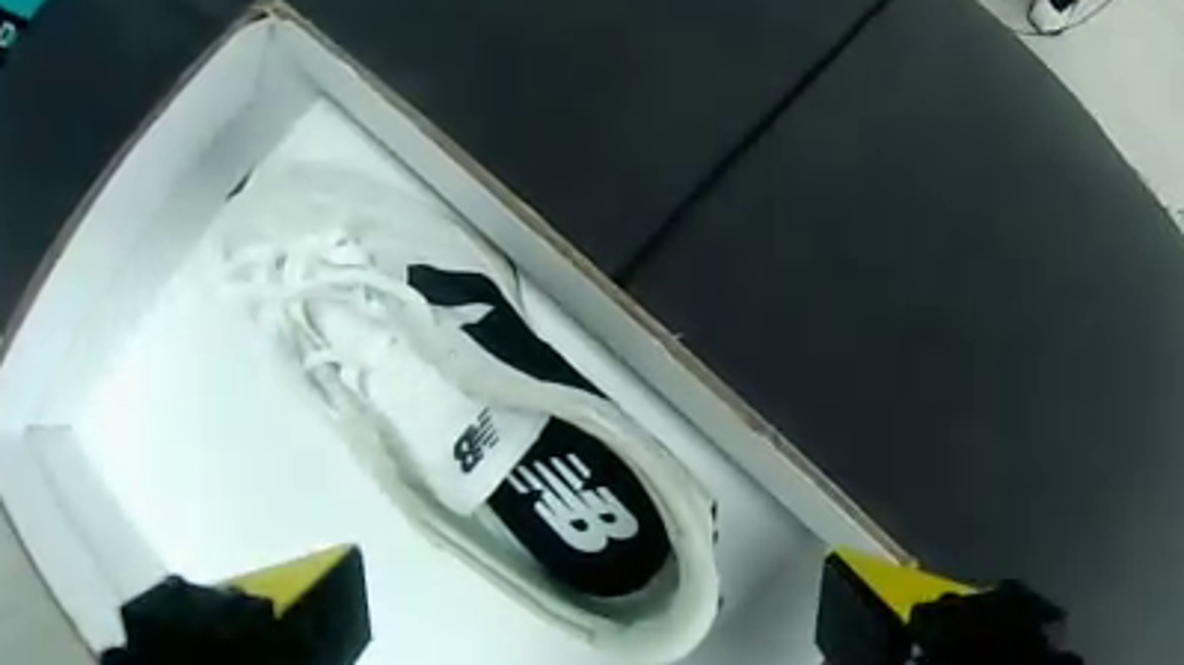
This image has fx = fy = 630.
Question: Judging by the image, how wide do you think the shoe located at (x=508, y=458) is? (Unit: inches) Reply in plain English.
Answer: Roughly 3.3 inches.

